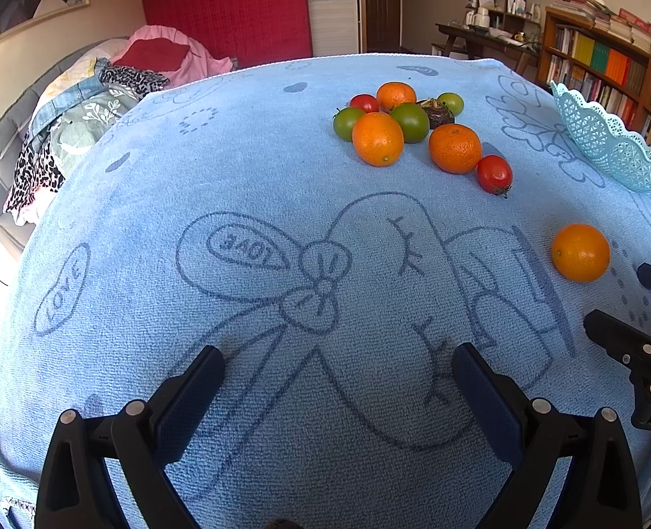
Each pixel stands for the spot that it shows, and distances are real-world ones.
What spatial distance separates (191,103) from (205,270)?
0.316 meters

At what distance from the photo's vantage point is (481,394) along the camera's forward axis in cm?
7.6

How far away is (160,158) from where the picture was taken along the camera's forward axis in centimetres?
22.6

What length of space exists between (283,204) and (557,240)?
0.168 metres

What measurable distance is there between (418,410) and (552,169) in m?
0.242

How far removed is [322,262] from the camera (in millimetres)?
141

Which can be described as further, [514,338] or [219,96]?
[219,96]

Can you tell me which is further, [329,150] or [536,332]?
[329,150]

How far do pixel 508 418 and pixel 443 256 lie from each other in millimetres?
95

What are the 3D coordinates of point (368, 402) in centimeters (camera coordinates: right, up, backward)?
(1.6, -5.4, -9.9)

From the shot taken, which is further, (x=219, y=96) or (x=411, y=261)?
(x=219, y=96)

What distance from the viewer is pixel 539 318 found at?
0.366 feet

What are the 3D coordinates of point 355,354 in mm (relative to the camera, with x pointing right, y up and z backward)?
(12, -37, -112)

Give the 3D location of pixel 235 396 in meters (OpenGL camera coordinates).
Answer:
(-0.037, -0.054, -0.101)

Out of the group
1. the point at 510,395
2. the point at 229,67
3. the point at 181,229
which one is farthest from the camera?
the point at 229,67

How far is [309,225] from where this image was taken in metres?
0.158

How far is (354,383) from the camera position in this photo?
4.11 inches

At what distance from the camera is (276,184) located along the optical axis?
0.600ft

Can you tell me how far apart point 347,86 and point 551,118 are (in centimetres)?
29.2

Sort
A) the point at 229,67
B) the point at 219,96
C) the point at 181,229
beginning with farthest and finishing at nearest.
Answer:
the point at 229,67
the point at 219,96
the point at 181,229

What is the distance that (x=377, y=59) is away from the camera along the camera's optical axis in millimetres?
416

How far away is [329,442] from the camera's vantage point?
90 millimetres

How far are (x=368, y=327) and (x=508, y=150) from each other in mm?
218
